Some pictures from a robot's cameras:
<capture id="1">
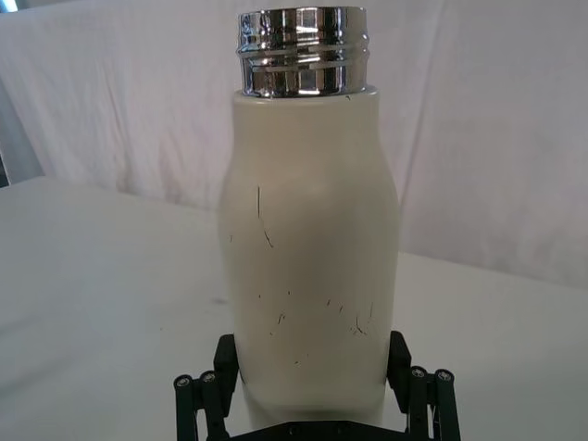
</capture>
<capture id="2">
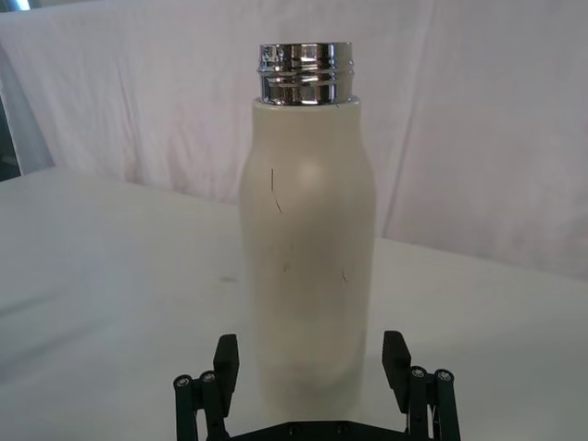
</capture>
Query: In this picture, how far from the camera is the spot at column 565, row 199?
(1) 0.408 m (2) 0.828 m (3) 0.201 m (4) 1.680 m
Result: (1)
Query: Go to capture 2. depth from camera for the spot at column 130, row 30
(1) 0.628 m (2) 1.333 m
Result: (1)
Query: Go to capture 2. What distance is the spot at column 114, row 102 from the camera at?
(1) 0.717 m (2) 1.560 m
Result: (1)
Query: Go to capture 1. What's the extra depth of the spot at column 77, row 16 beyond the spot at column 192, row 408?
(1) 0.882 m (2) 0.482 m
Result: (2)
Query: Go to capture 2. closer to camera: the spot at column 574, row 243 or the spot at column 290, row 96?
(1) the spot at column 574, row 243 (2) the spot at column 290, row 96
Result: (2)
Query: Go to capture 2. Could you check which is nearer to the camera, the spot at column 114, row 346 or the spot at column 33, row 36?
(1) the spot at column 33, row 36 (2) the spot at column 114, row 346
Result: (2)
